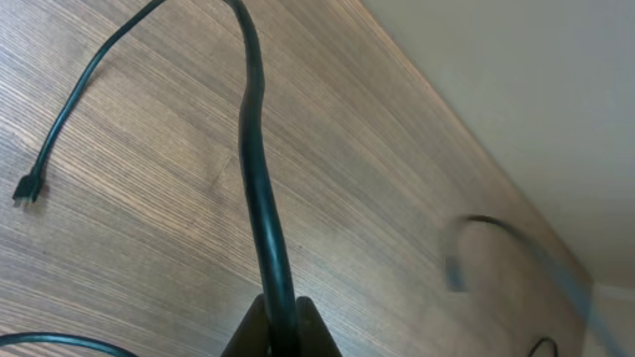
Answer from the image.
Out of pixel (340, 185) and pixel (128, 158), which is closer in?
pixel (128, 158)

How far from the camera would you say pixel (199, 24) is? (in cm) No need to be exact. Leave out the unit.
39

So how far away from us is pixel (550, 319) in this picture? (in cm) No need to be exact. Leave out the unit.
85

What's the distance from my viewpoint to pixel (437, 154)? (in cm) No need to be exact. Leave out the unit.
63

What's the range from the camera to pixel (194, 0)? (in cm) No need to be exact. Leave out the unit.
39

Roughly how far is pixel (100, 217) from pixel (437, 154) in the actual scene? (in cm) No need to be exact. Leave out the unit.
48

